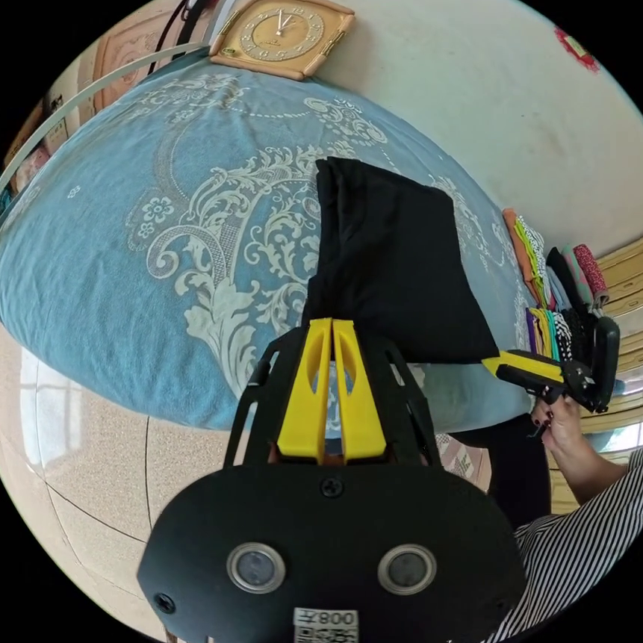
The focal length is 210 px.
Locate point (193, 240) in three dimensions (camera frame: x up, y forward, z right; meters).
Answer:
(0.088, 0.195, -0.140)

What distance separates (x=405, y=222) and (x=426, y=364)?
0.23 meters

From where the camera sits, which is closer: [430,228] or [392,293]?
[392,293]

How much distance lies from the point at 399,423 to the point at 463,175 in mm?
1062

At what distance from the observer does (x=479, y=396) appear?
1.058 ft

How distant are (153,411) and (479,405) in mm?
511

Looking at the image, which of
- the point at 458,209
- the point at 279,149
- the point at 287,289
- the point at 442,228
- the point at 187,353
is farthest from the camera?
the point at 458,209

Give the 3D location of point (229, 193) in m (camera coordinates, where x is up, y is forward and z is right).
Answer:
(0.163, 0.226, -0.118)

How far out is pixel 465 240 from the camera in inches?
17.97

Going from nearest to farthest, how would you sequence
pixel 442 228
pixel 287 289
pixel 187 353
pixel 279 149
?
pixel 187 353, pixel 287 289, pixel 279 149, pixel 442 228

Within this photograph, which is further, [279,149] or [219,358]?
[279,149]

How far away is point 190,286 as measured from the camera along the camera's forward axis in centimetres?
18.4

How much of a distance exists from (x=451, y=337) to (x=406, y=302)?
98 millimetres

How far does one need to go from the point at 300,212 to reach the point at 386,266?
135 millimetres

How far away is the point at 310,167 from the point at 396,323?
11.11 inches

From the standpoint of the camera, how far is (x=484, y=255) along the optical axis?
490mm

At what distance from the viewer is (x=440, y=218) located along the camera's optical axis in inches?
14.18

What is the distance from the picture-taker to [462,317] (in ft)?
1.00

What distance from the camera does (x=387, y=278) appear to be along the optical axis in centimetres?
26.2

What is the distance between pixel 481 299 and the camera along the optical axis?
1.328 feet

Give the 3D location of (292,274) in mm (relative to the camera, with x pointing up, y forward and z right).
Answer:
(53, 231, -33)

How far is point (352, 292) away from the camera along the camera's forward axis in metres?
0.24

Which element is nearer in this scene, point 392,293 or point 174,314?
point 174,314
